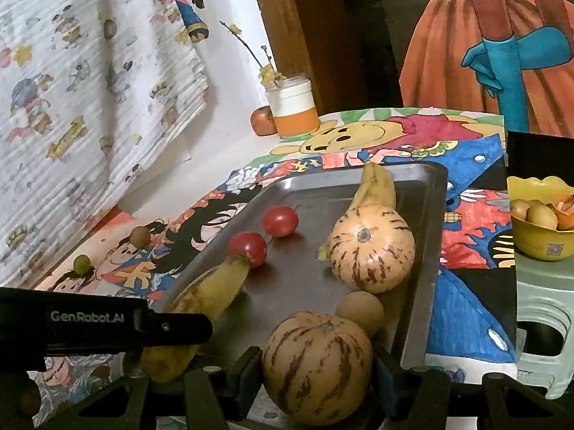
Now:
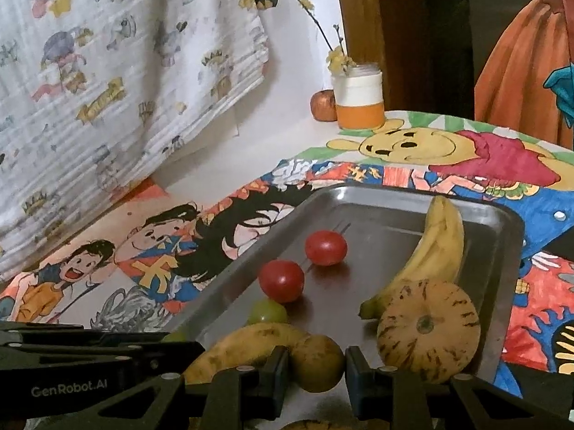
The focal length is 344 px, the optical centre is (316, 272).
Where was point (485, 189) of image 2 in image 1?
[411, 154]
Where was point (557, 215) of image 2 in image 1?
[477, 158]
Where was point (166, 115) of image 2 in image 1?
[125, 146]
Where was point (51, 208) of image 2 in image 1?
[32, 240]
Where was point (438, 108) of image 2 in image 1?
[369, 107]
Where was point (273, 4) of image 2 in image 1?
[204, 36]
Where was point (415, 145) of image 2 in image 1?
[349, 137]
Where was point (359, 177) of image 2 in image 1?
[302, 169]
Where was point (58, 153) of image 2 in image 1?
[34, 189]
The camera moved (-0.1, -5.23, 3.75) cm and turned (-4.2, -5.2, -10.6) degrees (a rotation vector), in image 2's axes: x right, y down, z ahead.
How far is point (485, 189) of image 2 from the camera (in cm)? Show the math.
Match in image 1: (411, 154)
Lens distortion: too large to triangulate
Estimated depth ≈ 29.3 cm
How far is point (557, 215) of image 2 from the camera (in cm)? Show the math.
Match in image 1: (477, 158)
Lens distortion: too large to triangulate
Estimated depth ≈ 24.5 cm
